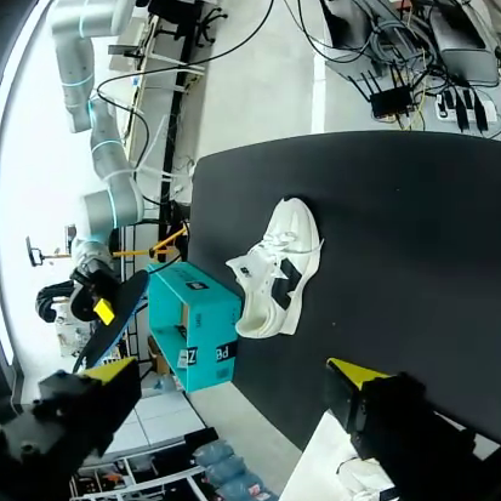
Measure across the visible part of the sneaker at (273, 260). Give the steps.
Real size ~ 27.7 cm
Edges: (246, 336), (296, 199)
Apparent size = sqrt((296 - 246)**2 + (336 - 199)**2) = 146 px
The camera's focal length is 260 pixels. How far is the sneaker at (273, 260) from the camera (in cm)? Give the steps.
Depth = focal length * real size / apparent size = 260 * 27.7 / 146 = 49.3 cm
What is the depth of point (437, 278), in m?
0.273
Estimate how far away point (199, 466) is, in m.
2.222
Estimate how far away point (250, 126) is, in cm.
177.7
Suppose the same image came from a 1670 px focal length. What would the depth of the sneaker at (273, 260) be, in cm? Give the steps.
Depth = focal length * real size / apparent size = 1670 * 27.7 / 146 = 316.8 cm
